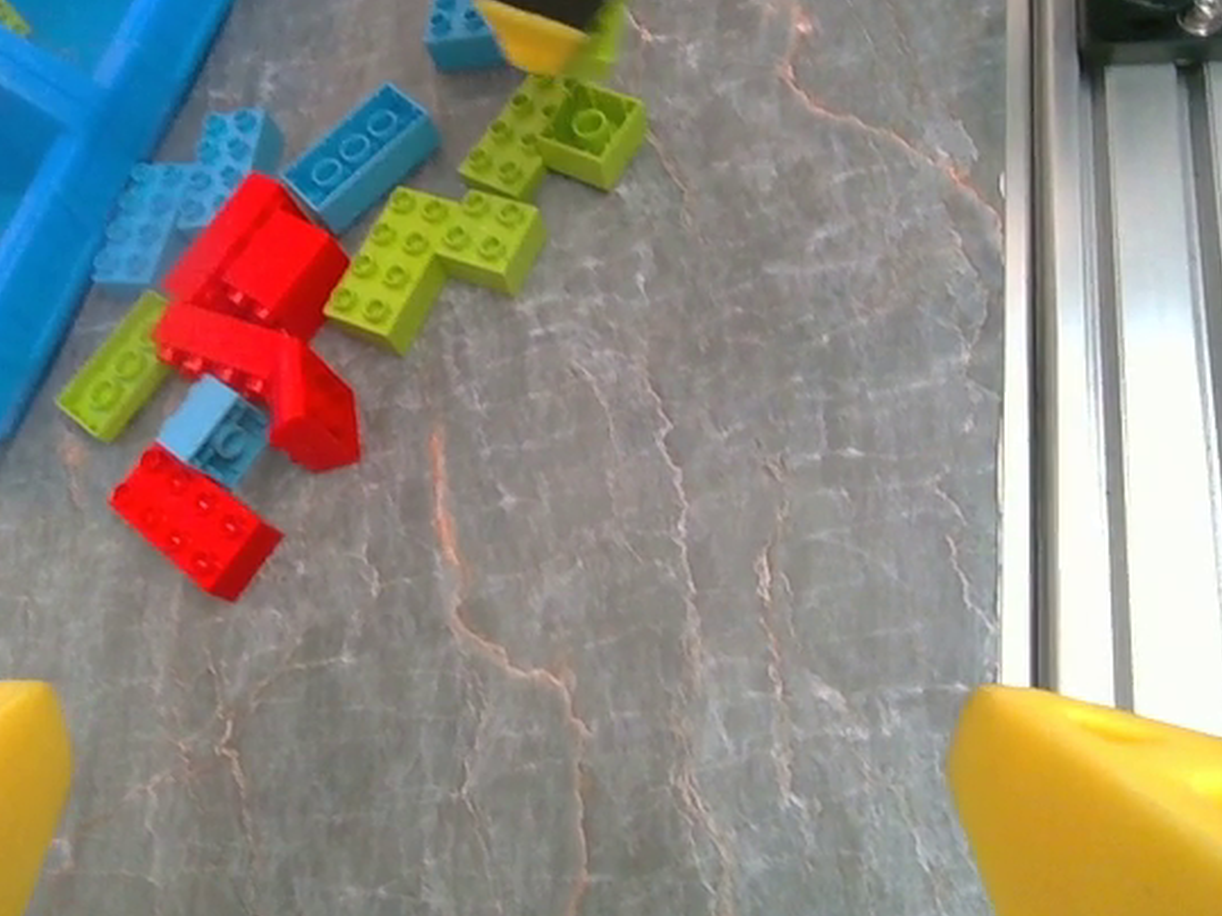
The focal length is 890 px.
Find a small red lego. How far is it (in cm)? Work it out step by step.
Position in the image: (175, 506)
Opposite edges: (167, 556), (221, 486)
Apparent span = sqrt((221 - 167)^2 + (556 - 486)^2) = 88 px
Real span ≈ 3.1 cm
Distance from the camera = focal length * real span / apparent span = 890 * 3.1 / 88 = 31.4 cm
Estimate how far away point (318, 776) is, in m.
0.298
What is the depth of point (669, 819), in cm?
26.4
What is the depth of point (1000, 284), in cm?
30.3
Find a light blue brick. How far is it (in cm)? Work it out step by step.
Position in the image: (386, 137)
Opposite edges: (309, 207), (420, 107)
Apparent span = sqrt((420 - 309)^2 + (207 - 107)^2) = 149 px
Real span ≈ 6.5 cm
Distance from the camera = focal length * real span / apparent span = 890 * 6.5 / 149 = 38.8 cm
